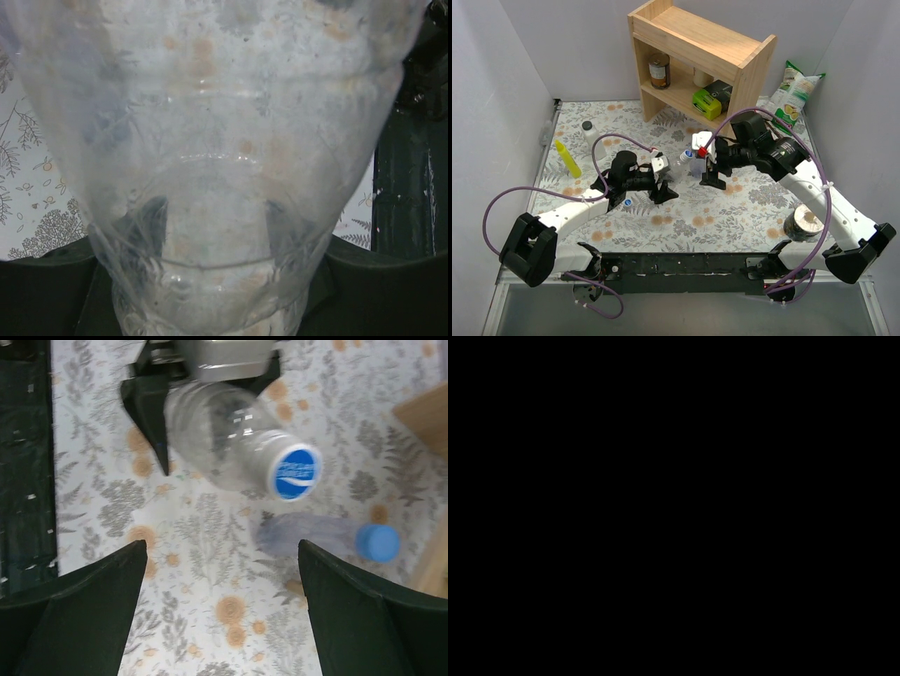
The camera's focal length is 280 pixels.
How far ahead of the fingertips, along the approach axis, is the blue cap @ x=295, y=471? 1.4 cm.
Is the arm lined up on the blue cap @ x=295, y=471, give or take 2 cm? No.
